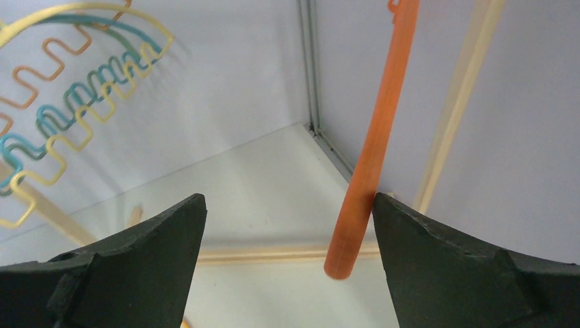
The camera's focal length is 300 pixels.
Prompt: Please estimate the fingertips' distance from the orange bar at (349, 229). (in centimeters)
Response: 3.3

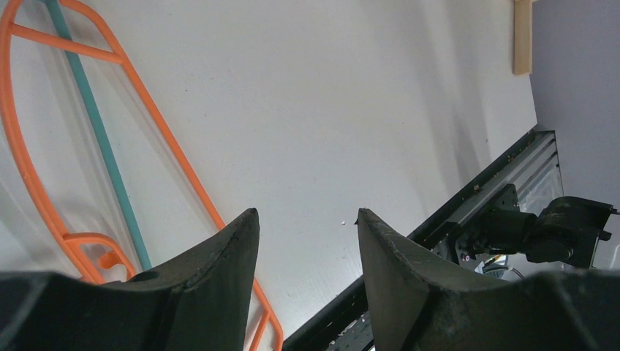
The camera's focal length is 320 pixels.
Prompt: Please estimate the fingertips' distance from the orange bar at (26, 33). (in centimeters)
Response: 21.0

